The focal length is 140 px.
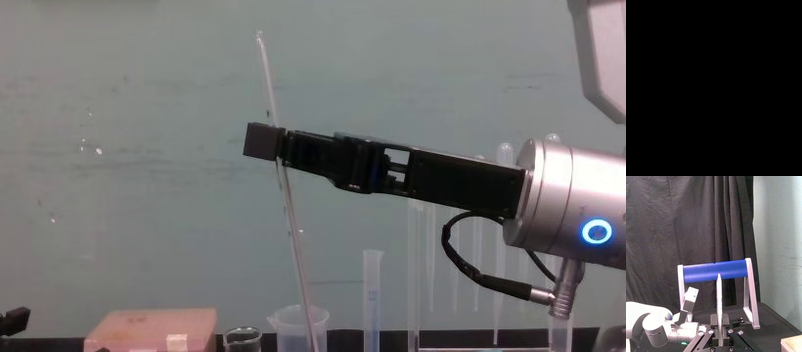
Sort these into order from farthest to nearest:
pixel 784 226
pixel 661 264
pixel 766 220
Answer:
pixel 661 264 → pixel 766 220 → pixel 784 226

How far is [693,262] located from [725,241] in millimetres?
358

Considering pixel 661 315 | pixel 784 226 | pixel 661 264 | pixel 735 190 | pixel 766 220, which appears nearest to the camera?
pixel 661 315

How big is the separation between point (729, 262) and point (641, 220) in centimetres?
110.6

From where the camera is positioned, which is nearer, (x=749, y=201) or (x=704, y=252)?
(x=749, y=201)

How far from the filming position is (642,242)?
53.04 inches

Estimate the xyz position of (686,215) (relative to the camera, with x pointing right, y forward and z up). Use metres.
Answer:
(-0.229, 1.224, 0.415)

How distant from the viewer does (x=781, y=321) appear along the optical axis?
0.611m

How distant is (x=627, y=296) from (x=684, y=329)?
1378mm

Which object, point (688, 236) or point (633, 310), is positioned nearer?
point (633, 310)

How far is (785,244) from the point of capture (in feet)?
3.206

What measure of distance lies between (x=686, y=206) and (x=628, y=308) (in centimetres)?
100.4

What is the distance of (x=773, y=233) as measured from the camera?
109.9 cm

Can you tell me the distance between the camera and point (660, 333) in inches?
14.33

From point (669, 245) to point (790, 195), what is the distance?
0.986 metres

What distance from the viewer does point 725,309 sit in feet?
2.511

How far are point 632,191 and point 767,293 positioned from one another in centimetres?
153.3

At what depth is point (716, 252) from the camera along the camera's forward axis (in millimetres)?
1106

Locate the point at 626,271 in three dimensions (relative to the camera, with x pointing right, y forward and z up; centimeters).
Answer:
(-89.0, 143.1, -8.0)

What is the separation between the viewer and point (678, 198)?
1.219 metres

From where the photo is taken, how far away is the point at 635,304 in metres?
0.449

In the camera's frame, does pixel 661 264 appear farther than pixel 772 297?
Yes

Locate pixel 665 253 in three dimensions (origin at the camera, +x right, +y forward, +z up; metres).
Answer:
(-0.442, 1.315, 0.099)
